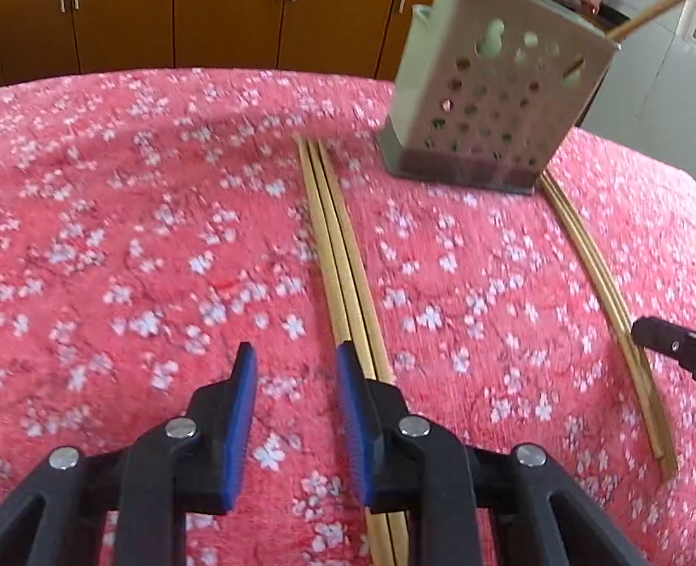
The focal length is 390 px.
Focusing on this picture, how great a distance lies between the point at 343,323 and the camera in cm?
17.1

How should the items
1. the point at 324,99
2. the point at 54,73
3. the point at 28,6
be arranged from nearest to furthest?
the point at 324,99 → the point at 28,6 → the point at 54,73

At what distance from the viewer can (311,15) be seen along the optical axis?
111.5 centimetres

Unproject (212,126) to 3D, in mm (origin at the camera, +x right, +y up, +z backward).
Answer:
(-93, 110, -246)

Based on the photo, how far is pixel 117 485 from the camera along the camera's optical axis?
6.0 cm

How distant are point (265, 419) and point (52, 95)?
324mm

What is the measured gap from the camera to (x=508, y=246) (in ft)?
0.778

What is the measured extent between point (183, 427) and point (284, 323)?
3.80 inches

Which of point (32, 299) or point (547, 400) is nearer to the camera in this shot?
point (32, 299)

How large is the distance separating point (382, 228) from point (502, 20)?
140 millimetres

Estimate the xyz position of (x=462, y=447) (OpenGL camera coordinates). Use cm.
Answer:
(2.5, -3.5, -7.6)

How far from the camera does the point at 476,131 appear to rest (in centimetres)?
23.3

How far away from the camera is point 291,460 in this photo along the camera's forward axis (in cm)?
13.5

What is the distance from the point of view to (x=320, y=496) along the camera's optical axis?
130 mm

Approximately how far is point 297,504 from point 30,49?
1.657 metres

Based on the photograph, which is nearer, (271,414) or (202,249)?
(271,414)

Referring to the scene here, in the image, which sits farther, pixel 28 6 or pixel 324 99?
pixel 28 6

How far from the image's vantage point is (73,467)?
5.7cm

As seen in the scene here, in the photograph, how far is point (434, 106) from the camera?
21.6 centimetres

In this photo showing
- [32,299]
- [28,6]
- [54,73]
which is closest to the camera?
[32,299]

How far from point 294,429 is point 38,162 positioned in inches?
9.18

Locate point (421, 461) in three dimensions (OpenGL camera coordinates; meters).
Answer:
(0.016, -0.036, -0.073)

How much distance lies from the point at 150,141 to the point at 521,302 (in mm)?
254
